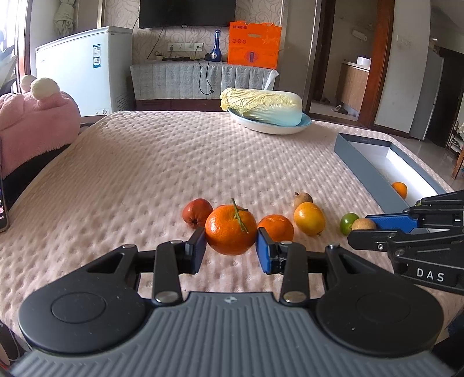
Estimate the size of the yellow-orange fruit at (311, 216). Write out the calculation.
Actual span ≈ 3.2 cm
Opposite edges: (299, 229), (320, 208)
Span in the image = √((320 - 299)² + (229 - 208)²) = 30 px
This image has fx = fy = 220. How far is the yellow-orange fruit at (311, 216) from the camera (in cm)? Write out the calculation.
Depth = focal length × actual span / span in the image = 220 × 3.2 / 30 = 23.5 cm
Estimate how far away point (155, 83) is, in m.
1.630
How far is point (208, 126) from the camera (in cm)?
47.2
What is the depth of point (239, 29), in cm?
138.8
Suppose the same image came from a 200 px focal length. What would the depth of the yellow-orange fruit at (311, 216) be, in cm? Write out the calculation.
Depth = focal length × actual span / span in the image = 200 × 3.2 / 30 = 21.3 cm
